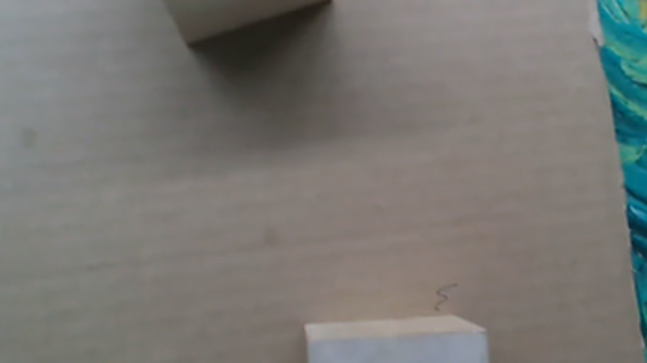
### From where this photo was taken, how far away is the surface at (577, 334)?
0.331 meters

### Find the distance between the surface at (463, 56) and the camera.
0.339 meters

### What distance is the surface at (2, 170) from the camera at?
0.327 meters

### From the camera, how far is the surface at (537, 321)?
0.331 meters

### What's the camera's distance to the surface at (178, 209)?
0.328 meters

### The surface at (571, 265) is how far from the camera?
0.334 meters

